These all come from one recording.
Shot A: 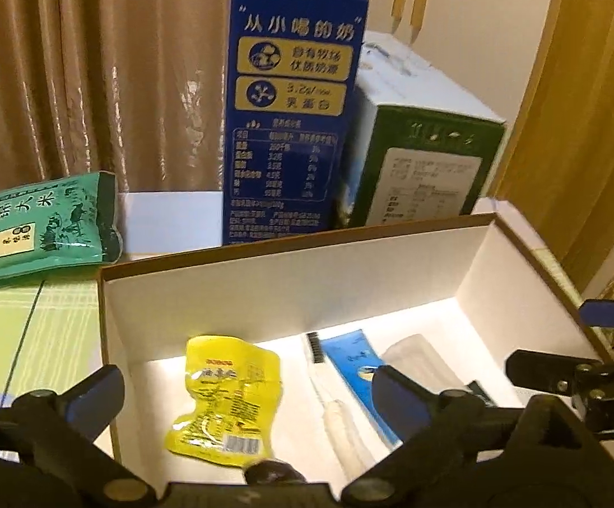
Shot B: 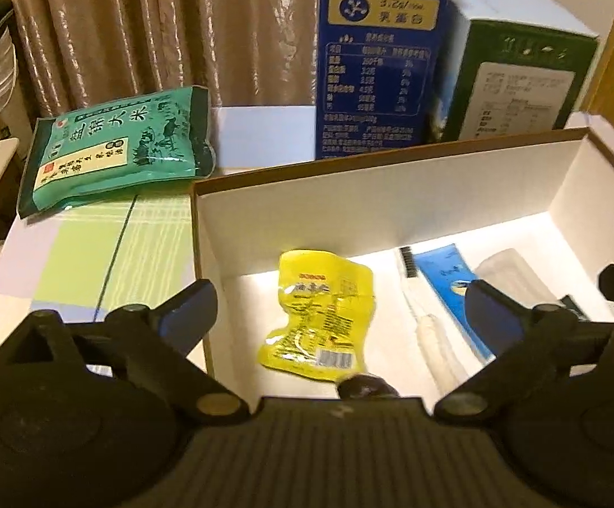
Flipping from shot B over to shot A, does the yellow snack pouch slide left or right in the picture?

left

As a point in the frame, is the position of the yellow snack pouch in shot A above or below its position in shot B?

below

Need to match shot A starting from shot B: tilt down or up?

up

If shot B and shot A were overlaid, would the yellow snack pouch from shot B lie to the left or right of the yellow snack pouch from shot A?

right

